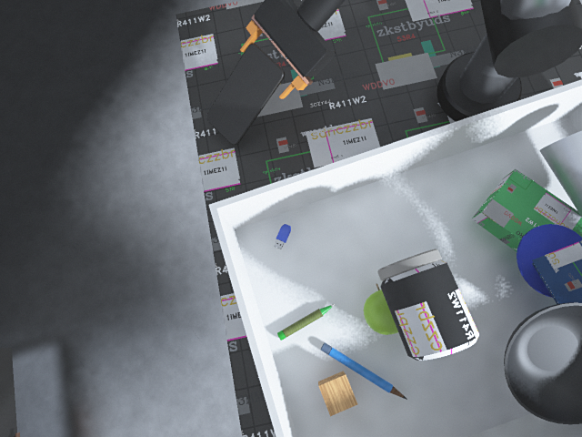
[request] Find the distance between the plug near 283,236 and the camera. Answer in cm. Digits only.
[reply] 58.9
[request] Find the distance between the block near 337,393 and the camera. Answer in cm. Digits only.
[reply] 49.7
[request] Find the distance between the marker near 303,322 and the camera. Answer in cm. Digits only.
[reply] 54.9
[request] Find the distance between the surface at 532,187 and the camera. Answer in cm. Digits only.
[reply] 55.8
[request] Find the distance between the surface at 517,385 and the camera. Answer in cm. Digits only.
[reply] 44.1
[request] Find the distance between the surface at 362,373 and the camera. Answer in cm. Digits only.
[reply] 52.7
